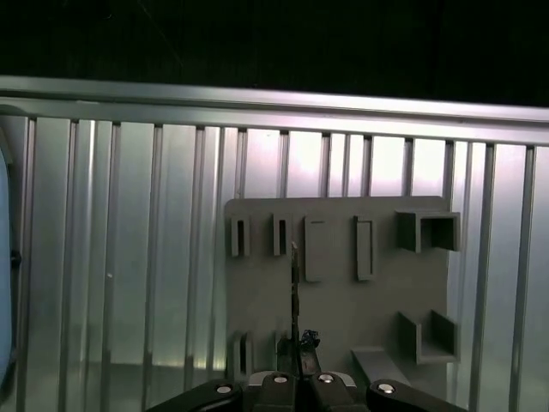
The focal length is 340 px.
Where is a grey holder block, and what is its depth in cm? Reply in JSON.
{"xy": [430, 341], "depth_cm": 31.1}
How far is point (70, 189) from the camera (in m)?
0.315
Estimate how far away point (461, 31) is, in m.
1.101
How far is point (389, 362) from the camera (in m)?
0.300
